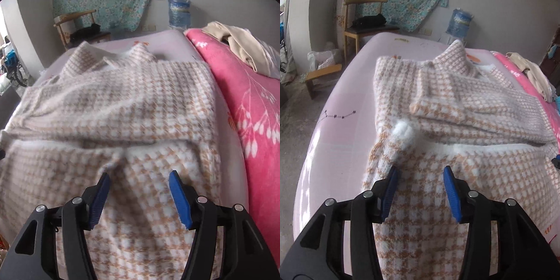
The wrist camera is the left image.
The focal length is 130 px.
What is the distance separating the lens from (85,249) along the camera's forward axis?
41mm

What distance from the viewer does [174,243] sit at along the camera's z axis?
0.092 m

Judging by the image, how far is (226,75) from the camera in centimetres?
21.5

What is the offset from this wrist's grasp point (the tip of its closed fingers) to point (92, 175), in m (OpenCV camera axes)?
(-0.050, -0.003, 0.001)

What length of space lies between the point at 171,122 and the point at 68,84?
0.684 ft

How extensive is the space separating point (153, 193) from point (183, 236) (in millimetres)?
51

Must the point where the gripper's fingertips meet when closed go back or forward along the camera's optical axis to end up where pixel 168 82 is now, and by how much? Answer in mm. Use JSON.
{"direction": "forward", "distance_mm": 46}

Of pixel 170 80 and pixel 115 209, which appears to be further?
pixel 170 80

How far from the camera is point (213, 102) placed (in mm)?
151

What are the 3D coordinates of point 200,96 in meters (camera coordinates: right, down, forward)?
(0.080, -0.058, 0.159)

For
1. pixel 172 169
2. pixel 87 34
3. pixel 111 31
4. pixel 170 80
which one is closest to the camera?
pixel 172 169

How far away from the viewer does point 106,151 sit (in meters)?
0.141

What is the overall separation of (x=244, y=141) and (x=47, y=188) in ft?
0.871

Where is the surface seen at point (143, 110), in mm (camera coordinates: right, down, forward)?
(4, -34, 152)

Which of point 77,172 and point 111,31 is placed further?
point 111,31

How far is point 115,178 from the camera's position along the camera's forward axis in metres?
0.127

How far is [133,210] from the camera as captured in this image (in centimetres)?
11.4

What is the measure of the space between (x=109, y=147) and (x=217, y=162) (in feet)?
0.386

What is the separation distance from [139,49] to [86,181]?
314mm

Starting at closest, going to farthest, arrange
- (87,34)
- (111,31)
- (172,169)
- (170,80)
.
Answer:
1. (172,169)
2. (170,80)
3. (87,34)
4. (111,31)

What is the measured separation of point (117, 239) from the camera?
3.85 inches

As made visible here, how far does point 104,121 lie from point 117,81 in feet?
0.277

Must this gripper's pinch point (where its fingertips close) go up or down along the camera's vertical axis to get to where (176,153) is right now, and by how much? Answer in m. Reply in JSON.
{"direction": "up", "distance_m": 0.026}

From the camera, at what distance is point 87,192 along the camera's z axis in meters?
0.085

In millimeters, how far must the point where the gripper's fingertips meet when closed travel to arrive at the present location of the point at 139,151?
30

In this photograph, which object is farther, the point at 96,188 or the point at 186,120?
the point at 186,120

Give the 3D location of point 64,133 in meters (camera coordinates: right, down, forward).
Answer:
(-0.095, -0.008, 0.150)
